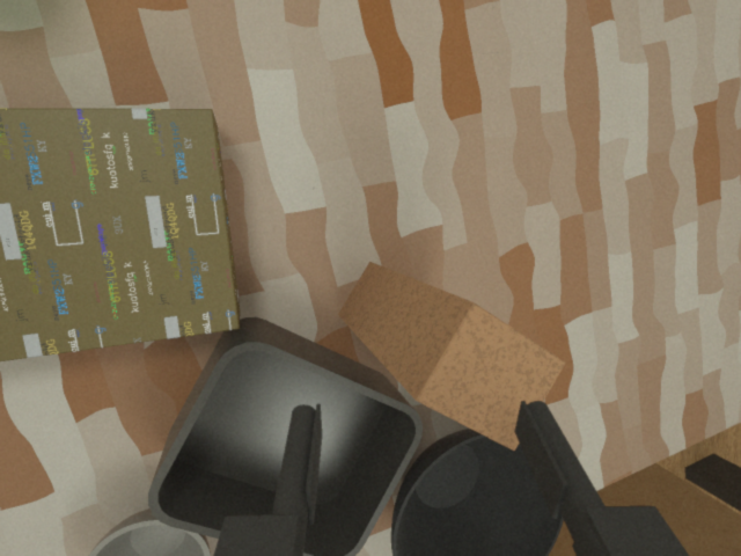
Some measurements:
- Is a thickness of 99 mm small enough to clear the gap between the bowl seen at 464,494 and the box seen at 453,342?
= nope
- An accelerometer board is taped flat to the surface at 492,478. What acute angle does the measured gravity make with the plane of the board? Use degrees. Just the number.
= 44
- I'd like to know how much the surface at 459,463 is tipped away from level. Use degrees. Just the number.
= 0
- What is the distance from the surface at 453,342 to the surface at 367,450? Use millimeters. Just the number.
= 223
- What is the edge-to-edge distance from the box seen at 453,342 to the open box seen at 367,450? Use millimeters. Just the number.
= 28
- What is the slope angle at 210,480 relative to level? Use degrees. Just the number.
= 90
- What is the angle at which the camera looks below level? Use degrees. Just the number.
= 71
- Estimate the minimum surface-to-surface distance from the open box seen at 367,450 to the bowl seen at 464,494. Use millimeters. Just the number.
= 9
